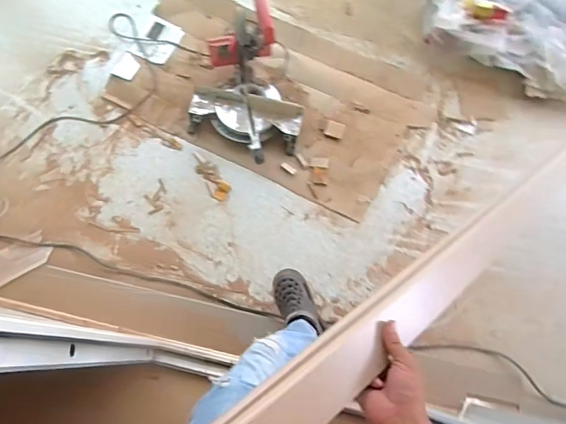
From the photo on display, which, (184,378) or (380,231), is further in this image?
(380,231)

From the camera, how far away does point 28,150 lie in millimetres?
1520

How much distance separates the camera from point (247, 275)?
1498 mm

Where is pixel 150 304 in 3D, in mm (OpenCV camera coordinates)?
(-471, 330, 1474)

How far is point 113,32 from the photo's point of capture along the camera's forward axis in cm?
162.9

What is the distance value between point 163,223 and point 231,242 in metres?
0.261

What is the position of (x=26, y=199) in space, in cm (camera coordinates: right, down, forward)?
(-94.6, -4.4, 149.5)

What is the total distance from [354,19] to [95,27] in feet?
3.346

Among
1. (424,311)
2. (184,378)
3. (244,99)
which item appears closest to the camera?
(424,311)

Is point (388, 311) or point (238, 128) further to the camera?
point (238, 128)

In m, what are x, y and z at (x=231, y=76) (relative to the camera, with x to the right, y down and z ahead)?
(-0.202, -0.530, 1.660)

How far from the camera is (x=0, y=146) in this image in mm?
1508

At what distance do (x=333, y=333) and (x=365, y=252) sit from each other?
96.7 centimetres

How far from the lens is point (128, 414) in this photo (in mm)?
1294

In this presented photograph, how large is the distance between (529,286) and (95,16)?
6.137ft

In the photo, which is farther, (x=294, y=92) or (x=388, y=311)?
(x=294, y=92)

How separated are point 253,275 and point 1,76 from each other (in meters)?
1.229

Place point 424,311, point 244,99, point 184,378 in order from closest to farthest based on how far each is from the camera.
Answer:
1. point 424,311
2. point 184,378
3. point 244,99

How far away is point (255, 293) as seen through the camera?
1485mm

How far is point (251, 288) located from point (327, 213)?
0.383m

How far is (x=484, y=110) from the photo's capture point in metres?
1.700

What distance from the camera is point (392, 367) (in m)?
0.572

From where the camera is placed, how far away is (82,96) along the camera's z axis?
159.6 cm
